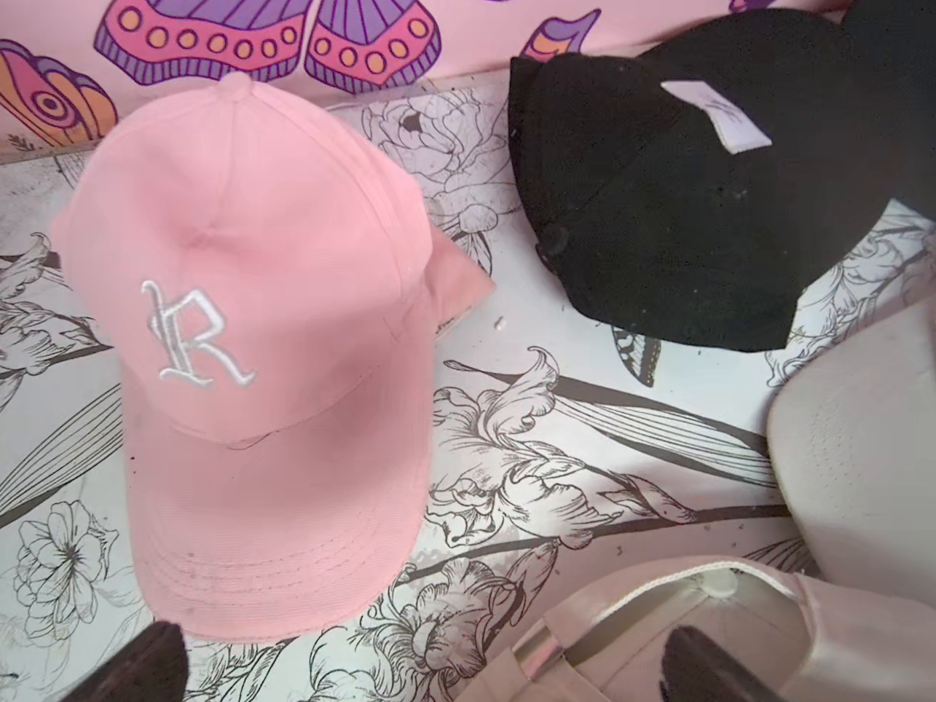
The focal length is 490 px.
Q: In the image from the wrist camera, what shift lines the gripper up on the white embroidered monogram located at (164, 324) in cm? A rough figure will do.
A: 10 cm to the left and 2 cm up should do it.
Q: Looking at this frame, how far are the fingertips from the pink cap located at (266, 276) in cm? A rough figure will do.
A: The gap is 13 cm.
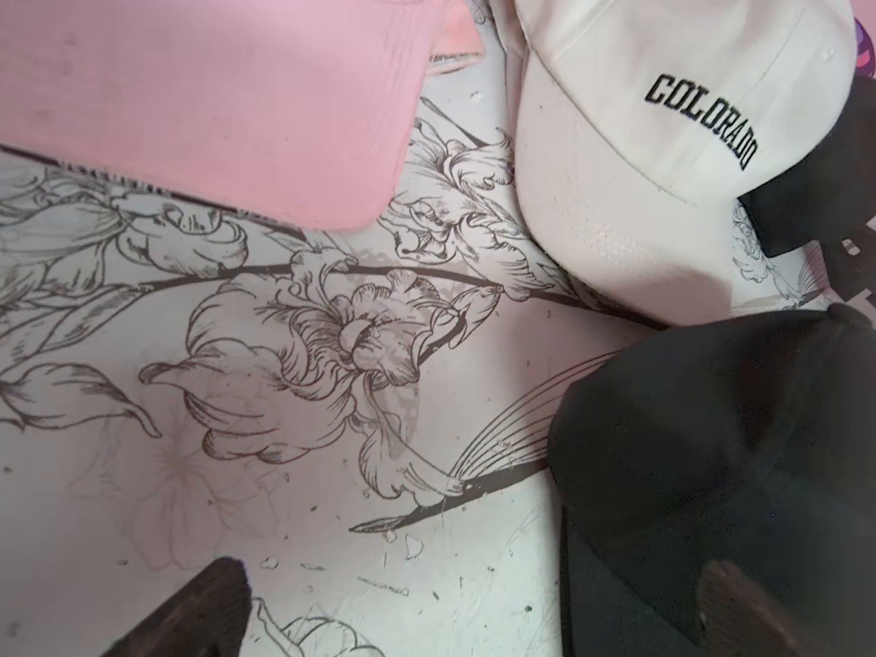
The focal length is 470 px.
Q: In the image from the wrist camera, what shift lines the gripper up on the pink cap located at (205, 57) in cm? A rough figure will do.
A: 8 cm to the left and 9 cm up should do it.
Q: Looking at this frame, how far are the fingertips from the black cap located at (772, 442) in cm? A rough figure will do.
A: The gap is 11 cm.
